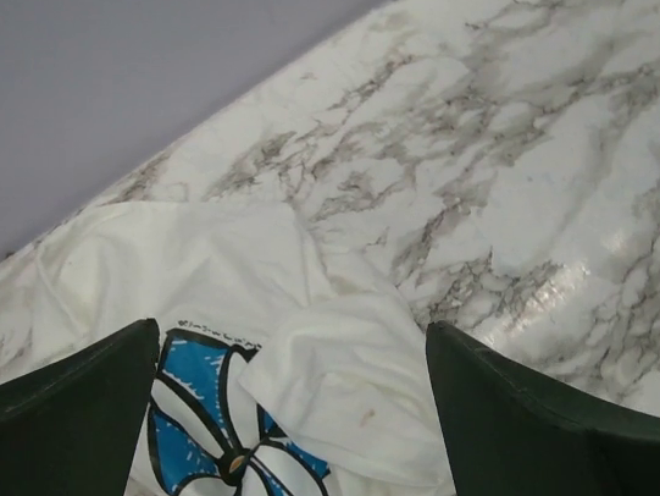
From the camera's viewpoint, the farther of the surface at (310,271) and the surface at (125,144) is the surface at (125,144).
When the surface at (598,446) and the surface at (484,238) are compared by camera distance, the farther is the surface at (484,238).
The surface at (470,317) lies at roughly 400 millimeters from the camera.
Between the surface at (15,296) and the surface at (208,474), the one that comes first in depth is the surface at (208,474).
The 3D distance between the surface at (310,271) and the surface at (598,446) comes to 343 millimeters.
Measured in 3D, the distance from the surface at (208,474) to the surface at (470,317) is 243 millimeters.
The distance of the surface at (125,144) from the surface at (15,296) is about 197 millimeters.
